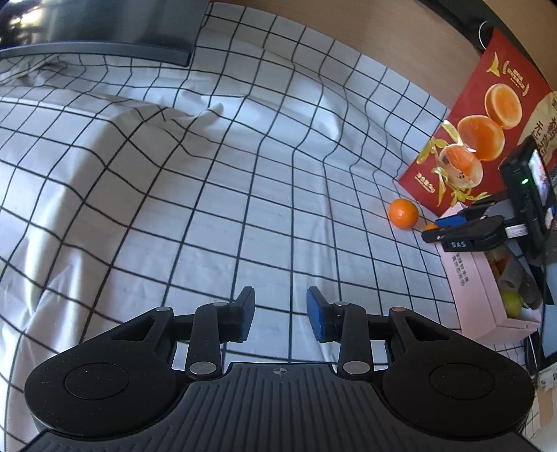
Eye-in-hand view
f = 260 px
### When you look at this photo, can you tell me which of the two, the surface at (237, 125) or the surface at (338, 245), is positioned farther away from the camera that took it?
The surface at (237, 125).

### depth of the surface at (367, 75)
~338 mm.

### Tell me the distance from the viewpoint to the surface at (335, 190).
~324 mm.

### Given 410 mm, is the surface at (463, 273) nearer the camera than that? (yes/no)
Yes.

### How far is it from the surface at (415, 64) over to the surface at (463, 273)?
~323 mm.

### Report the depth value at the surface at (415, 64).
~313 mm.

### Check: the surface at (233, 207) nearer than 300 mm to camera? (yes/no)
Yes.

